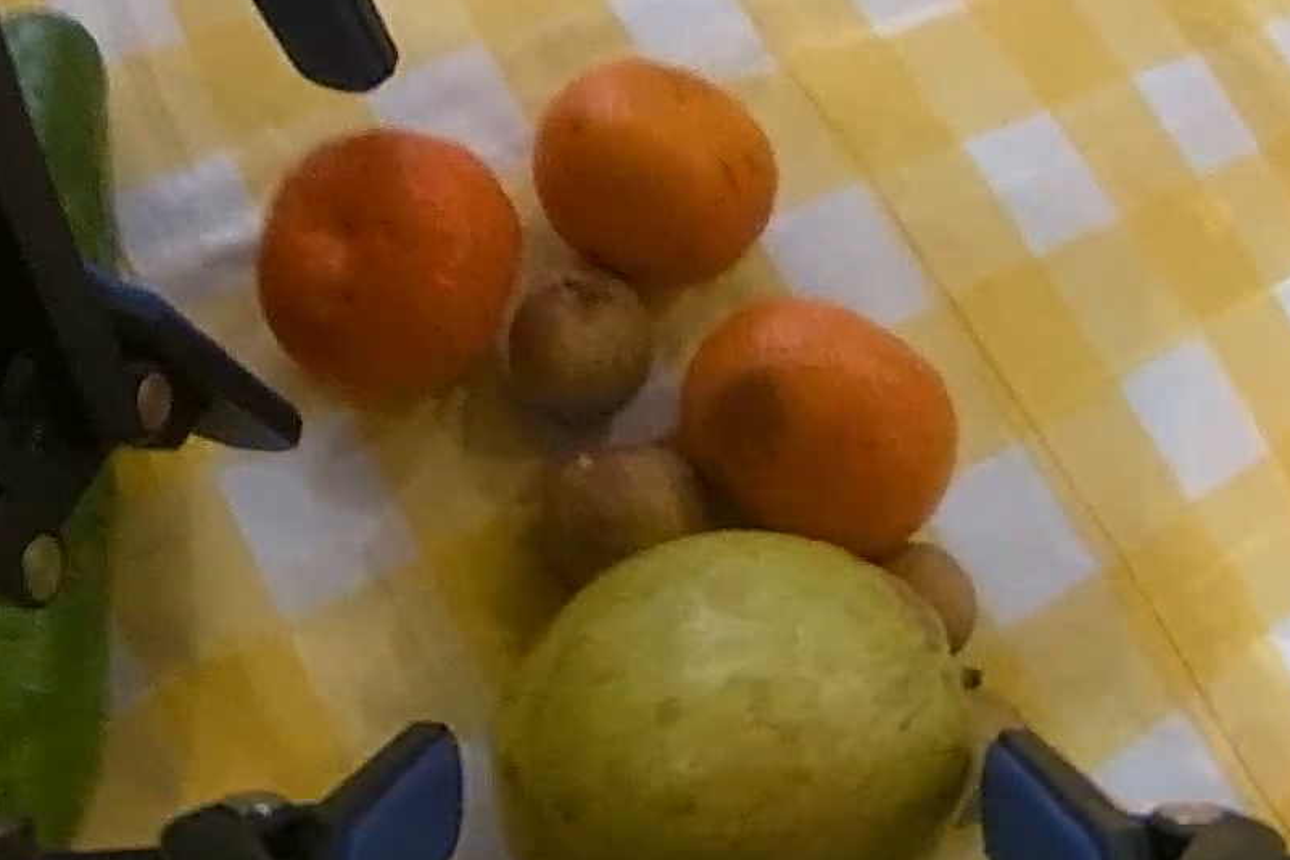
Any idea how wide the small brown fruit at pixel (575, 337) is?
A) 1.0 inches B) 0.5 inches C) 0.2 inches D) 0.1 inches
A
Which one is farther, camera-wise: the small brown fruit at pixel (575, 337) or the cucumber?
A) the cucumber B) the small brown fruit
B
